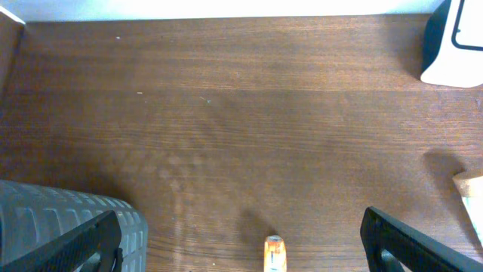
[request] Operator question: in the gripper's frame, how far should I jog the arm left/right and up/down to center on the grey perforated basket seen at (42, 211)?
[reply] left by 14.6 centimetres and down by 5.5 centimetres
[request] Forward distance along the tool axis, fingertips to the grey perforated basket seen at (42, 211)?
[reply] 6.5 centimetres
